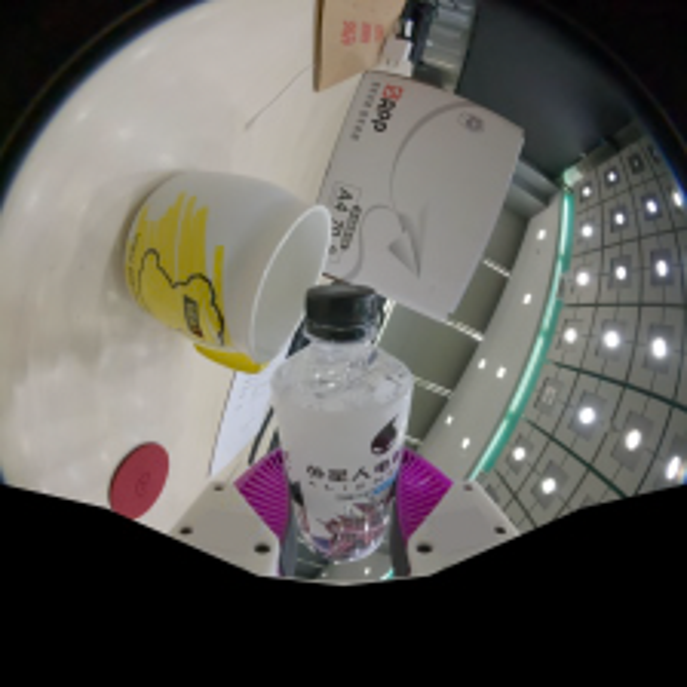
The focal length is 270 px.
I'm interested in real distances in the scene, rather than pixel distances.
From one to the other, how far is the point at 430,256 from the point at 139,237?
0.308m

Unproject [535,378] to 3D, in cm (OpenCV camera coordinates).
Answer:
(234.7, 45.4, 267.2)

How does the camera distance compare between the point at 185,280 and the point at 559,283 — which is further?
the point at 559,283

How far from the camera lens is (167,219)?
0.081 meters

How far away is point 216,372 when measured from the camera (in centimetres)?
25.5

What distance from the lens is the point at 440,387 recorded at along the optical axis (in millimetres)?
5254

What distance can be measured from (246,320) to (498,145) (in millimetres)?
342

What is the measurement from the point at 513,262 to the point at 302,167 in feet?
18.040

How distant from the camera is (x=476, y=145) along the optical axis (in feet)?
0.731

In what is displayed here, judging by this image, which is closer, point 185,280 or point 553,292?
point 185,280

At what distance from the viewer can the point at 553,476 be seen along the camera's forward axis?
5.182 ft

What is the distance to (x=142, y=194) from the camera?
8.5 centimetres

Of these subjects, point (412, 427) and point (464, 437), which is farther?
point (412, 427)

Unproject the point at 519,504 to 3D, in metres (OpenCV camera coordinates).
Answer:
(1.738, 1.617, 1.828)

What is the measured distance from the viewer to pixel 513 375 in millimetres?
3183

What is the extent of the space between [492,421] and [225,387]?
386.2cm

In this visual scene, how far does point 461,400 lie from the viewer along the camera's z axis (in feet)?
15.263
